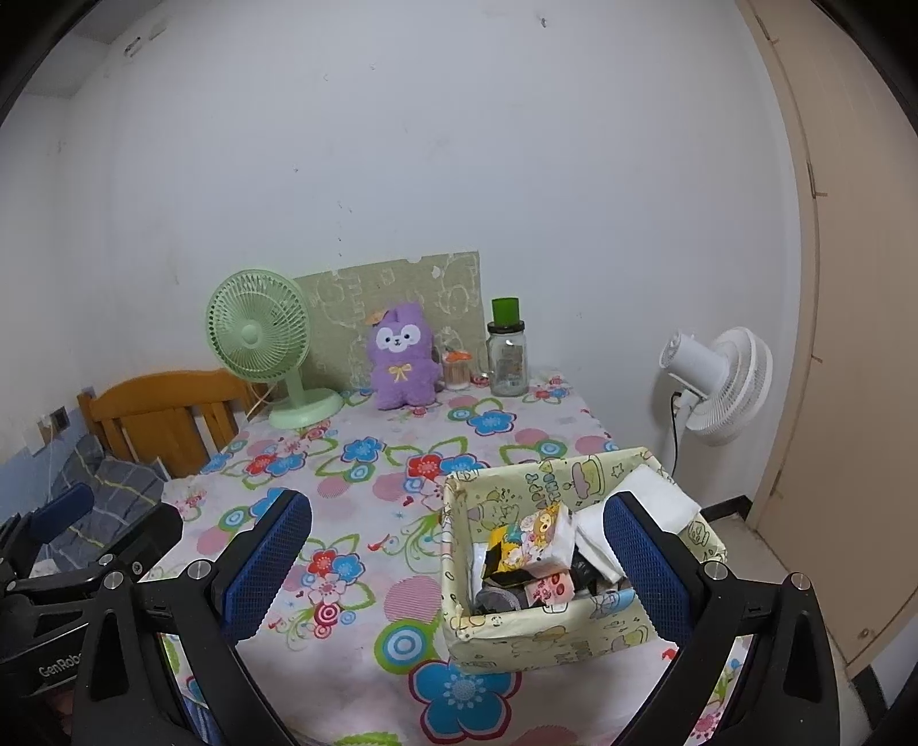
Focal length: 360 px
Query: An instruction says 'move ___ from the green lid to reach the white floor fan' in the camera's view. Which word would make it wrong, right or left?
a: right
b: left
Result: b: left
Query: The gripper is over the white floor fan and must go to the green lid. Which way across the image should it move, right or left?
a: left
b: right
Result: a: left
